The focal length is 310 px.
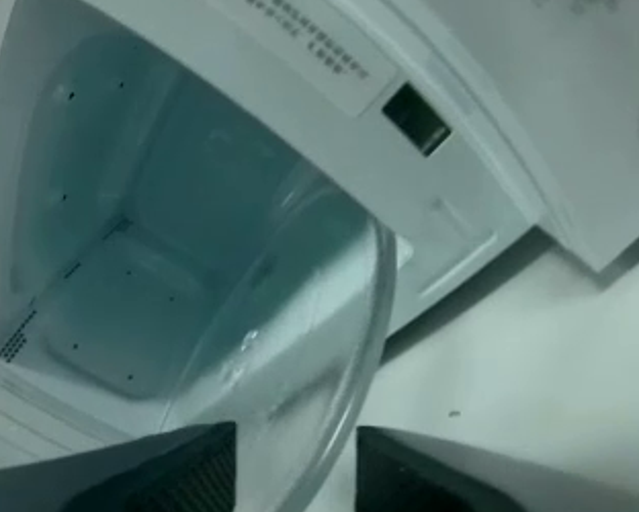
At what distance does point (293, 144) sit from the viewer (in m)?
0.099

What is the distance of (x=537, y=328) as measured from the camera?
4.27 inches

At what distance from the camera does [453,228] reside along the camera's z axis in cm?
11.5

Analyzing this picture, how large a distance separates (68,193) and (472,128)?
33.5 cm

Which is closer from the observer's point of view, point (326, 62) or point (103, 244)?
point (326, 62)

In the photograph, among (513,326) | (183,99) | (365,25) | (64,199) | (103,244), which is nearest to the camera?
(365,25)

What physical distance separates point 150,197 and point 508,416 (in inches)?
16.85

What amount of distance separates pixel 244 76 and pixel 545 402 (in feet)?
0.485

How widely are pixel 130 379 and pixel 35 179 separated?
21.6 cm

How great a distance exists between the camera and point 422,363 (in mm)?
149

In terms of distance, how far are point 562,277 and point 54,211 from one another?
37.9 cm

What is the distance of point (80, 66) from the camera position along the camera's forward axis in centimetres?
16.5

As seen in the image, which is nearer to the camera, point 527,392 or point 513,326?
point 527,392

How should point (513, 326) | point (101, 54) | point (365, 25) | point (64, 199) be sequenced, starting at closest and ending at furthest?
point (365, 25) → point (513, 326) → point (101, 54) → point (64, 199)

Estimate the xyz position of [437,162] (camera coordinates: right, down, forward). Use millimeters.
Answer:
(40, -32, 101)

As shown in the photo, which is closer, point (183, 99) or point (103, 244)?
point (183, 99)

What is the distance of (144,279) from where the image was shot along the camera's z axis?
1.248 feet

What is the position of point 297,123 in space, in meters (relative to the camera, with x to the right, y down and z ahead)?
(-0.007, -0.043, 0.095)

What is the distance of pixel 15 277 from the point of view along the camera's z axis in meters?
0.206

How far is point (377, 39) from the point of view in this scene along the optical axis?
0.258 feet

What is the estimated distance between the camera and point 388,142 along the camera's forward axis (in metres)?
0.098

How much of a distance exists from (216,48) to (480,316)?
151 mm

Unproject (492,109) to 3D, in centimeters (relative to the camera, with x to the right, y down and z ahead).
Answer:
(5.2, -4.4, 8.2)
